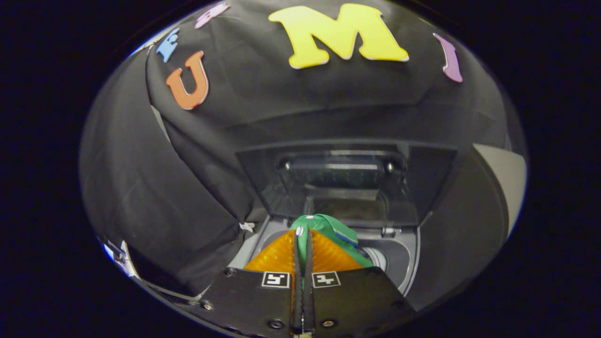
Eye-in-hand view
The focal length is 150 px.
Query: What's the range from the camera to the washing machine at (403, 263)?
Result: Approximately 17.4 cm
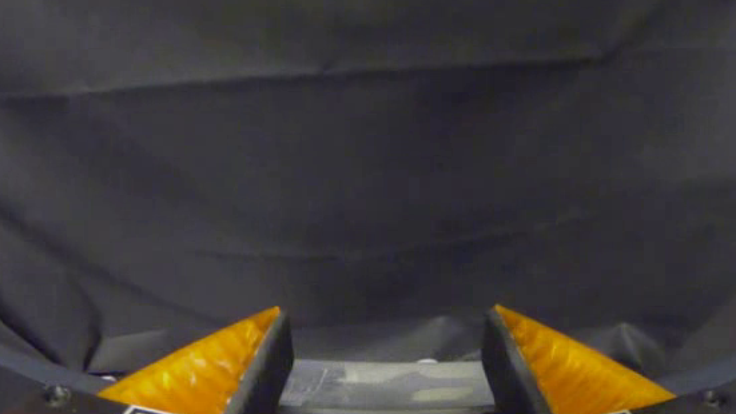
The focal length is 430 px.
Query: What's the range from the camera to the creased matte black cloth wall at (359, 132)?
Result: Approximately 44.5 cm
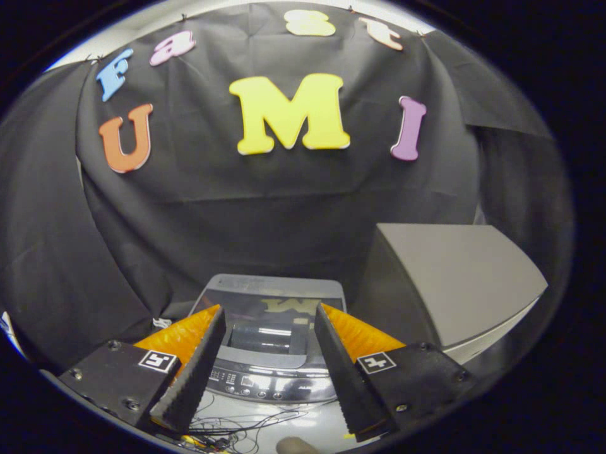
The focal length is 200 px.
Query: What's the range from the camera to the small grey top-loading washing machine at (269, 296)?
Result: Approximately 44.7 cm
